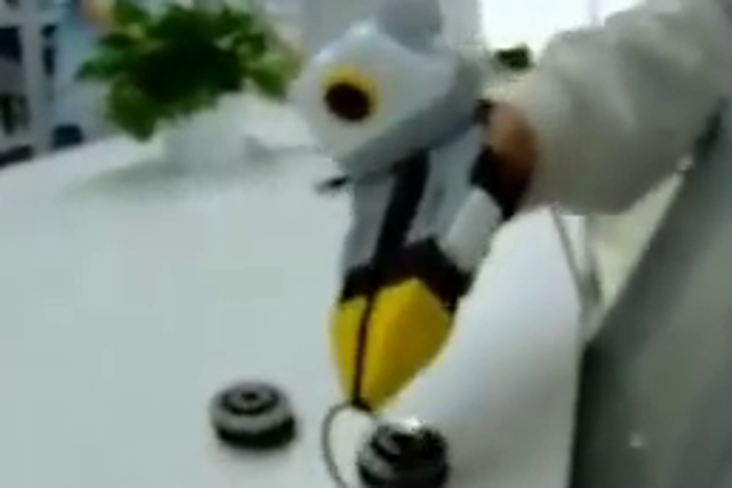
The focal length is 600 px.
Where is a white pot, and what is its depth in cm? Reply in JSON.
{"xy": [214, 137], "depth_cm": 93.6}
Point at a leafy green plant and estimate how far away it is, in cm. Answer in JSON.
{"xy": [163, 66], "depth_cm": 85.6}
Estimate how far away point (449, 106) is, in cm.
24.7
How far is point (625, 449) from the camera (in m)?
0.268
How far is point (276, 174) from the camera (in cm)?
90.3
